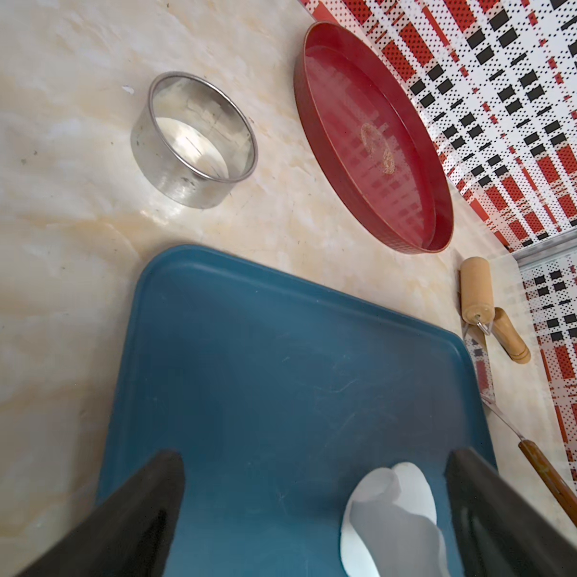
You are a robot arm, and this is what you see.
(1) Determine whether the wooden handle near (551, 477) must be displaced right or left in the image frame to align with the gripper.
Solution: left
(2) I need the blue tray near (294, 385) at the wooden handle near (551, 477). Do I move it left or right in the picture?
Solution: right
(3) To bring the wooden handle near (551, 477) over to the blue tray near (294, 385), does the robot need to move it down or up in the image?
Solution: up
(4) Using the blue tray near (294, 385) as the baseline, is the wooden handle near (551, 477) farther from the camera or closer to it?
Solution: farther
